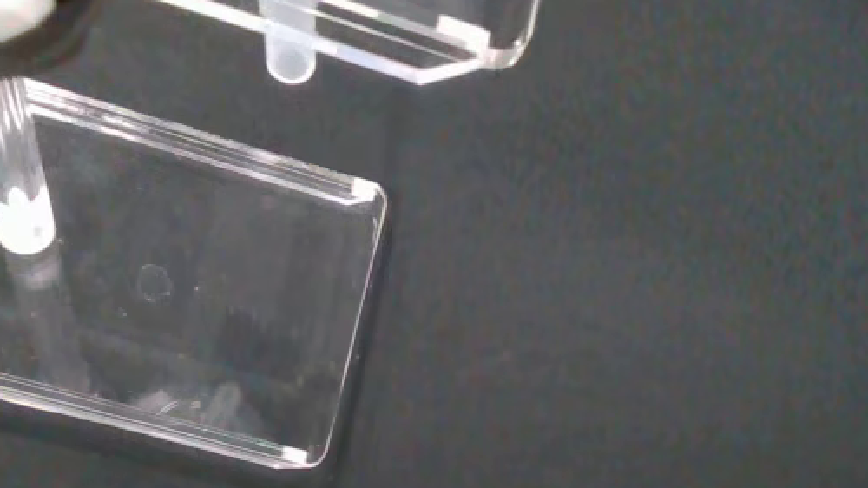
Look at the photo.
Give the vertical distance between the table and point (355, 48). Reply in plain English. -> Point (355, 48) is 181 mm above the table.
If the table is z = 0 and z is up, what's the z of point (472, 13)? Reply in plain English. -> Measured up from the table, point (472, 13) is at 186 mm.
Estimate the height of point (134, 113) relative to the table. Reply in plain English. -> Point (134, 113) is 0 mm above the table.
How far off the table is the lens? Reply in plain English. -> The lens's height over the table is 299 mm.
